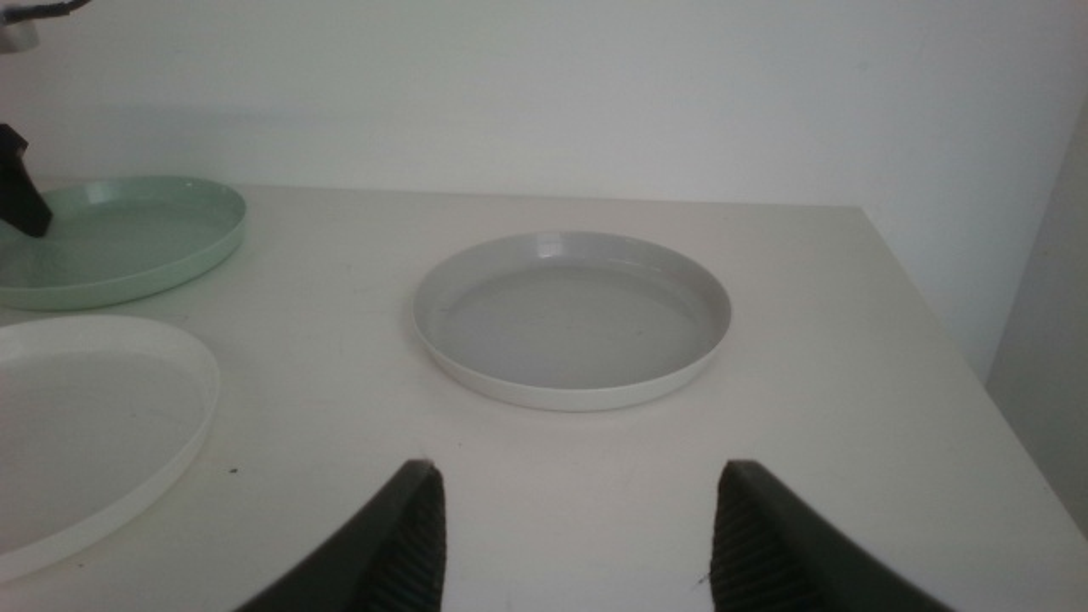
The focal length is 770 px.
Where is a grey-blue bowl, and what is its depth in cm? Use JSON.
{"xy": [575, 318], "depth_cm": 46.9}
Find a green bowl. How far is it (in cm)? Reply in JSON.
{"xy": [118, 238], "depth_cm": 57.7}
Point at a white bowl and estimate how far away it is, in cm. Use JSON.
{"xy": [85, 424], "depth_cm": 38.3}
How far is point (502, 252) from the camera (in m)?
0.525
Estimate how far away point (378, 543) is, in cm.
8.8
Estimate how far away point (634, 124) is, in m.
0.609
